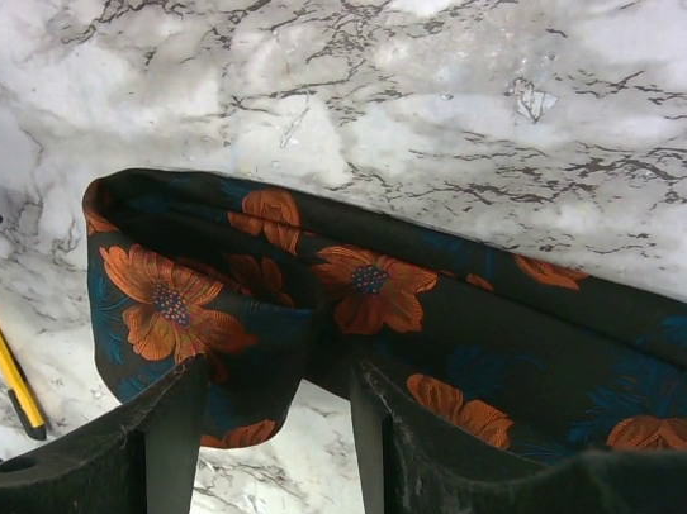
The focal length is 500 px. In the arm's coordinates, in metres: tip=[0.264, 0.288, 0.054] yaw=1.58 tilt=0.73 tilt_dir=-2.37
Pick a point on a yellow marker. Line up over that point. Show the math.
Yellow marker: pixel (22, 398)
Going straight down, the gripper lands at: (276, 372)
Error right in the picture ≈ -0.220 m
Error up in the picture ≈ -0.093 m
Picture right, in the arm's axes = (cos(yaw), sin(yaw)) = (cos(1.58), sin(1.58)) = (-0.009, 1.000)
Picture up, in the arm's axes = (-sin(yaw), cos(yaw)) = (-1.000, -0.009)
Move = error right * picture right + error up * picture up = -0.220 * (-0.009, 1.000) + (-0.093) * (-1.000, -0.009) = (0.095, -0.219) m
Goal = tip + move = (0.264, 0.288) + (0.095, -0.219) = (0.359, 0.069) m
Length of the move = sqrt(0.095^2 + (-0.219)^2) = 0.239 m
Lined up before the move (within 0.02 m)? 0.239 >= 0.02, so no
